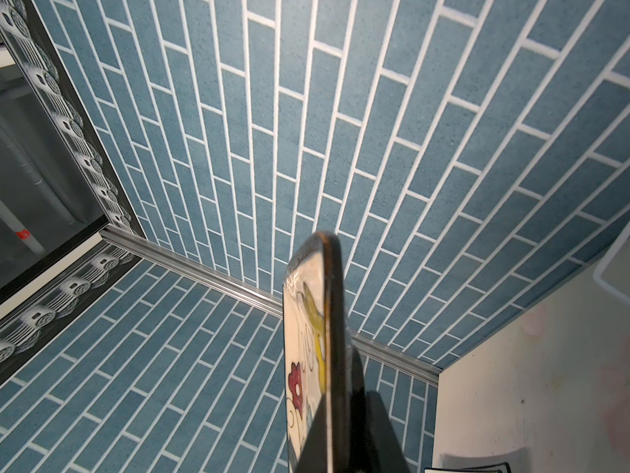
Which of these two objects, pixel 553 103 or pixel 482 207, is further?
pixel 482 207

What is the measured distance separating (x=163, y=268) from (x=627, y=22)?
0.933 meters

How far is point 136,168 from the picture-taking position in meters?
0.621

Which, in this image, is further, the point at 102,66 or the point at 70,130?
the point at 70,130

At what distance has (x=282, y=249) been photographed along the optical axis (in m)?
0.605

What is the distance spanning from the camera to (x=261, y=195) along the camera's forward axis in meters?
0.525

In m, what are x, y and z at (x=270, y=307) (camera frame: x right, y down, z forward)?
(-0.113, 0.178, 0.745)

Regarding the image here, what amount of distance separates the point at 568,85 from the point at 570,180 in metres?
0.103

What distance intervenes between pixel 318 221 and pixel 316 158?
118 millimetres

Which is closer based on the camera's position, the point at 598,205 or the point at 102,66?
the point at 598,205

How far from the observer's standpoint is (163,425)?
570 millimetres

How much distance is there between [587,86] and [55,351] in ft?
3.194

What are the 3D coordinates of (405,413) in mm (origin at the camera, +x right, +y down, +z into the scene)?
(217, 393, 616)

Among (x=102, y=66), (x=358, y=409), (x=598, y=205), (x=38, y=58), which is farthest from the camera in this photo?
(x=38, y=58)

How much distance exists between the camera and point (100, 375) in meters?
0.621

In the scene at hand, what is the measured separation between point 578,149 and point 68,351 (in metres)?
0.949

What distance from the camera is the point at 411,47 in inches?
11.39

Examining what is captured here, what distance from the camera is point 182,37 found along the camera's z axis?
393mm

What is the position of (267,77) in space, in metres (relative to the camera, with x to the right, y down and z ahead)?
(-0.058, -0.193, 0.378)

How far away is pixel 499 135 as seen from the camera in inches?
11.83

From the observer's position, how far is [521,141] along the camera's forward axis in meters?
0.294

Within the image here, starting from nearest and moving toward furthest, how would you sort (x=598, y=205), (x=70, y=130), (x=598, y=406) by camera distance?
(x=598, y=406) < (x=598, y=205) < (x=70, y=130)

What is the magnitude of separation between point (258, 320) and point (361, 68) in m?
0.600
